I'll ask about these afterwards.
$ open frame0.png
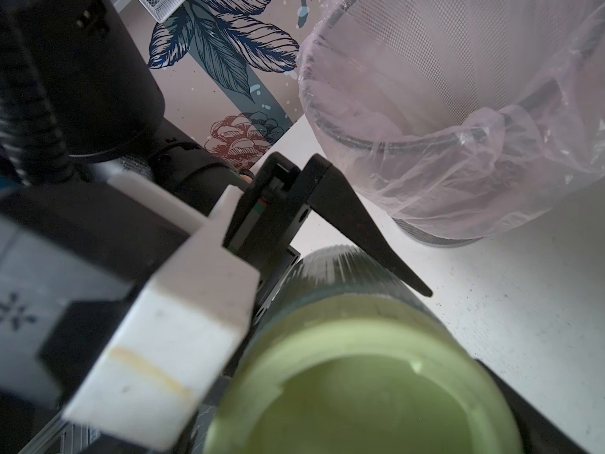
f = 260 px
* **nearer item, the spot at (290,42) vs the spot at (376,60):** the spot at (376,60)
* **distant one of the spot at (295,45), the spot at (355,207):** the spot at (295,45)
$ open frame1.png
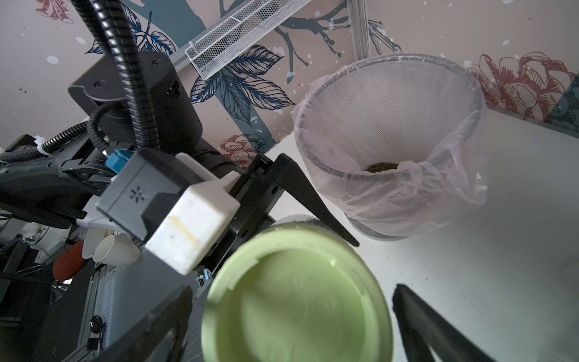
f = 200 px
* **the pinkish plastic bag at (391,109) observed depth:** 15.6 in
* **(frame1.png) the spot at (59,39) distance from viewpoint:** 16.8 in
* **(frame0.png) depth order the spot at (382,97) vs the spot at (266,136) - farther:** the spot at (266,136)
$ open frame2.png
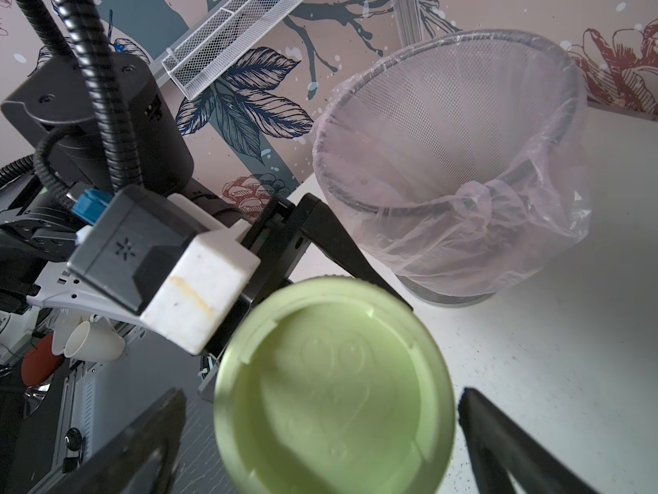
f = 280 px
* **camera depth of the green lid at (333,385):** 3.9 in
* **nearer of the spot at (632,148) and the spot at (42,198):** the spot at (42,198)
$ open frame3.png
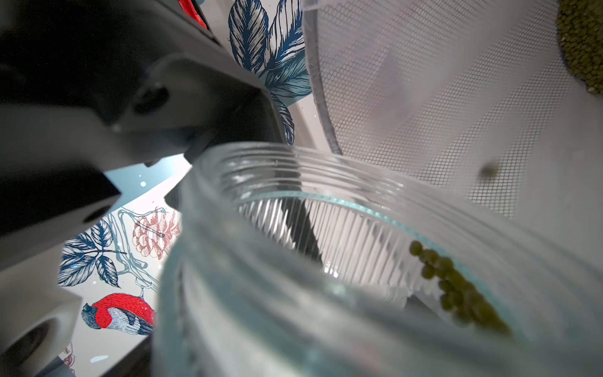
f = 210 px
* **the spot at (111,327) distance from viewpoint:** 19.3 in
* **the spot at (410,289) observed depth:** 7.0 in
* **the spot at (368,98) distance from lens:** 7.2 in
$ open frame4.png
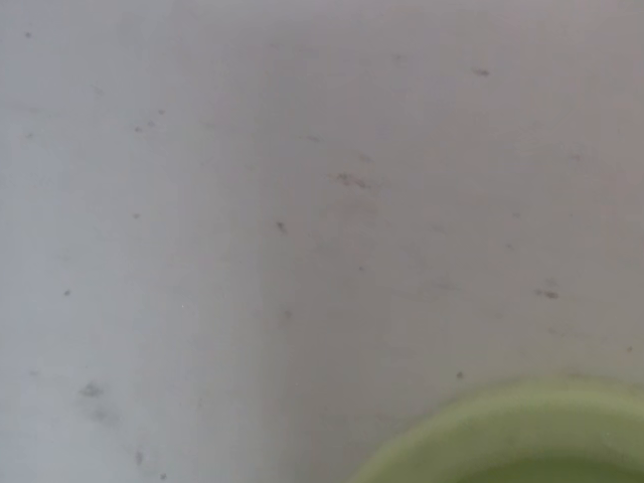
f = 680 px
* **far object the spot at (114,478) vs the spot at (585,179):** the spot at (114,478)
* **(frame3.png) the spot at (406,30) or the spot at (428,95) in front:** the spot at (406,30)
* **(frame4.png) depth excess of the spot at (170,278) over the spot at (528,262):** 0.8 in
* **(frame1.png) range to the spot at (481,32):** 18.6 in
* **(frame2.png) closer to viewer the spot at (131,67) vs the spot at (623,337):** the spot at (131,67)
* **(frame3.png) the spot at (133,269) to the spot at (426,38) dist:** 25.0 in
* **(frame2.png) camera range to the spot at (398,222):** 9.1 in
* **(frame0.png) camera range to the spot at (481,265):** 13.8 in
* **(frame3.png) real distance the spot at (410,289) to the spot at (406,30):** 7.5 in
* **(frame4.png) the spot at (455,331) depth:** 4.0 in
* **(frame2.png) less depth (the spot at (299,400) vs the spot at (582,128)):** the spot at (299,400)
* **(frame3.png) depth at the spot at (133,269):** 18.8 in
